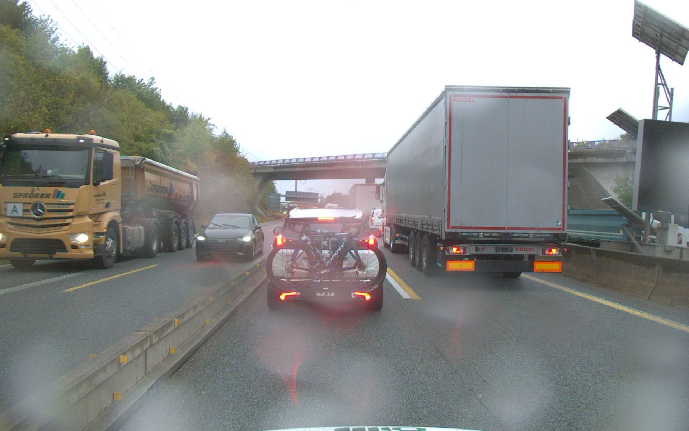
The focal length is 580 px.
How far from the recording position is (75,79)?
123 feet

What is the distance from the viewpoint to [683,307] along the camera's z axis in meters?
10.1

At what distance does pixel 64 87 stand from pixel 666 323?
3401cm

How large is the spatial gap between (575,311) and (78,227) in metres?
12.0

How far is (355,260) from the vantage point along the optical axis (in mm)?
8437

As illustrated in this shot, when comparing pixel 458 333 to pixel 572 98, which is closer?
pixel 458 333

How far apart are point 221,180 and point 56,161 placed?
54.6 meters

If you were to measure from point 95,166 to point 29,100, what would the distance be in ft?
49.1

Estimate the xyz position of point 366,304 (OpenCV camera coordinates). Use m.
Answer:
(0.22, 1.18, 7.82)

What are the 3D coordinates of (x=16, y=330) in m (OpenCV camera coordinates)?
(-4.22, 1.43, 7.34)

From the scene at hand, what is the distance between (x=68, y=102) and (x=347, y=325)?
31.9 metres

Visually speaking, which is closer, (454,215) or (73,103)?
(454,215)

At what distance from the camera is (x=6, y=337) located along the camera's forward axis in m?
6.86

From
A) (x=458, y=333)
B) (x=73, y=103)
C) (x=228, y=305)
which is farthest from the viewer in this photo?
(x=73, y=103)

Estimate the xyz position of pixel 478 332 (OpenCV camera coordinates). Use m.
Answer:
(1.68, 1.50, 7.57)

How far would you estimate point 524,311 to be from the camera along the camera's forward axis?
933 centimetres

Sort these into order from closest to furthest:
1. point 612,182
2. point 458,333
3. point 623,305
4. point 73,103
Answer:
point 458,333 → point 623,305 → point 612,182 → point 73,103

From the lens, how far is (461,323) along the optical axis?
8256 mm

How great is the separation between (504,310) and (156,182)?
43.3 ft

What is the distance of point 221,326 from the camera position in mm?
8303

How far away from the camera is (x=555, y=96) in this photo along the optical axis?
11.6 meters

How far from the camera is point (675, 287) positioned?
1064 cm

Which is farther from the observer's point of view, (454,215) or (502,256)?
(502,256)
